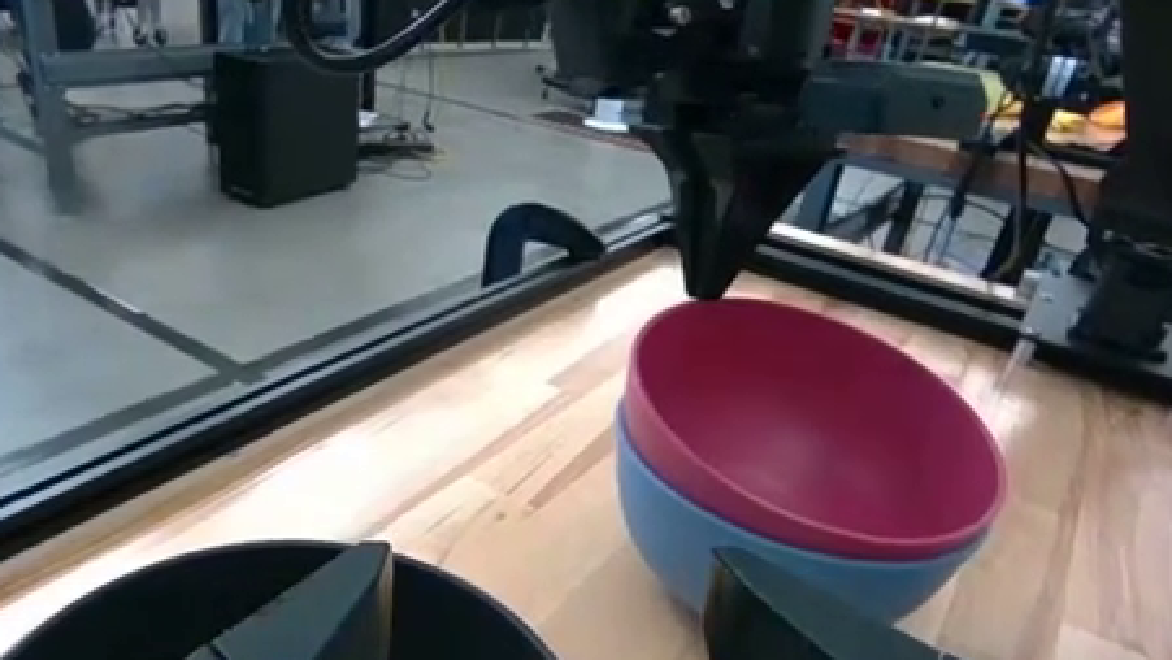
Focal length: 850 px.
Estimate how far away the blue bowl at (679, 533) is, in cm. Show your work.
Actual size ≈ 11.2 cm
Edges: (621, 503), (926, 597)
Apparent size = √((926 - 621)² + (597 - 503)²) = 319 px
Distance = focal length · actual size / apparent size = 850 · 11.2 / 319 = 29.8 cm
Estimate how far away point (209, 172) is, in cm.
398.0
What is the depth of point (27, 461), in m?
1.880
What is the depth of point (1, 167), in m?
3.696
